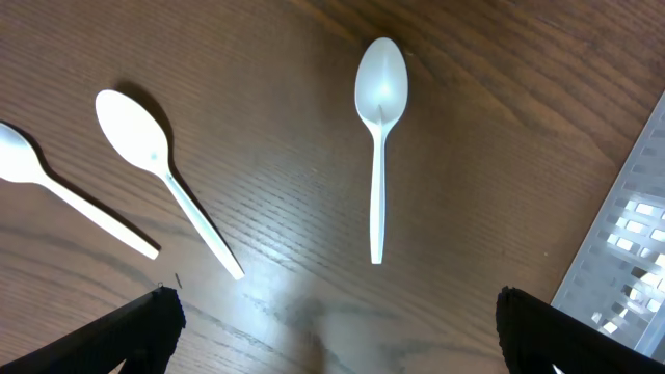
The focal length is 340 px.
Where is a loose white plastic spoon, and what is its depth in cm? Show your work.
Position in the image: (378, 145)
Endpoints: (369, 252), (385, 38)
Size in the image = √((385 − 369)² + (252 − 38)²) = 215 px
Real size ≈ 16.1 cm
Depth = focal length × real size / size in the image = 340 × 16.1 / 215 = 25.5 cm
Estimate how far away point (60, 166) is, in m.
0.258
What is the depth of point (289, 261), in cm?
27.4
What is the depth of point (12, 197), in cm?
26.2
